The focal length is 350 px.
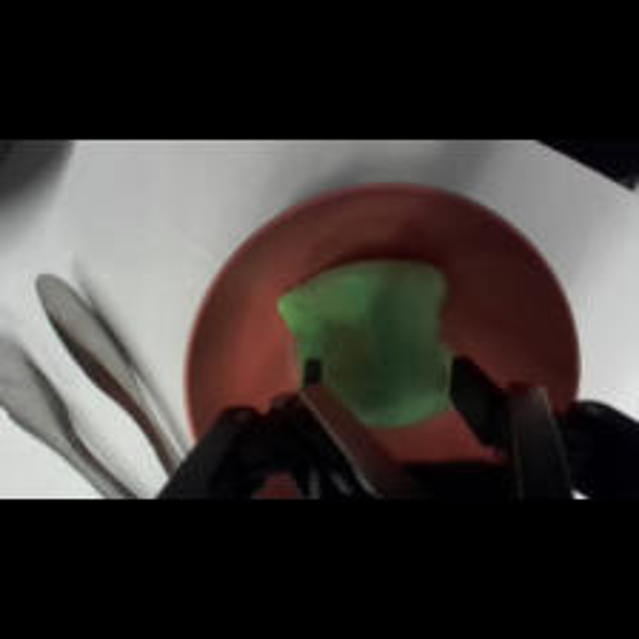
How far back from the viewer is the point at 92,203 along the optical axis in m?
0.189

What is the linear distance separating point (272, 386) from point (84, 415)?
11.8cm

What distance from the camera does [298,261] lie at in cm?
17.4

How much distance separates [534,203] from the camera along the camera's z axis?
0.198 metres

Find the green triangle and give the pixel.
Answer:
(375, 340)

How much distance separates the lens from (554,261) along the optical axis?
0.671 ft

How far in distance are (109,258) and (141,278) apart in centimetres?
2.0

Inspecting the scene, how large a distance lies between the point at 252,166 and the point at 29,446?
0.216m

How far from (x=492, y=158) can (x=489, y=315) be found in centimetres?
8.9

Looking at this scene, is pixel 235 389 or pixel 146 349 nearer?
pixel 235 389

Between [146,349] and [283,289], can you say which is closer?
[283,289]

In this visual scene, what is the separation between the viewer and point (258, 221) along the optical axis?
19.4 cm

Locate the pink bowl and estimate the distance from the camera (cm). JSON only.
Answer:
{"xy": [235, 306], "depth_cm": 16.1}

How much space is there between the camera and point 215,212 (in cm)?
19.2

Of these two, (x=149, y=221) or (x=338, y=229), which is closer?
(x=338, y=229)

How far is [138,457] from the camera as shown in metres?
0.215

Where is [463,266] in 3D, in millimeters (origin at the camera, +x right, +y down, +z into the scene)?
(74, -30, 178)

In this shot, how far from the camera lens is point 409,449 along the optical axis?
210 mm

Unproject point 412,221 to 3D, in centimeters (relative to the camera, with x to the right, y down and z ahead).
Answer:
(4.3, -4.9, 16.2)
